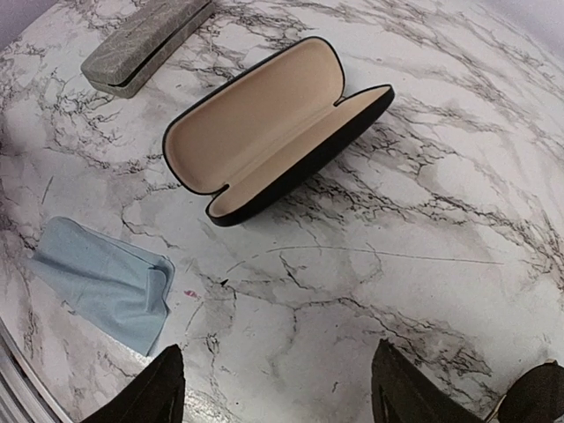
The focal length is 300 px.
Query: Please say if the grey case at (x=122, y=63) is on the left or right of the tool.
Result: left
Query: Please say if the light blue cloth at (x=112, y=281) is on the left or right of the tool.
Result: left
Query: How far does the camera sit from the light blue cloth? Use cm. Number only.
Result: 19.5
Query: How far ahead of the fingertips, along the gripper's axis, is the grey case? Use cm. Number only.
Result: 20.3
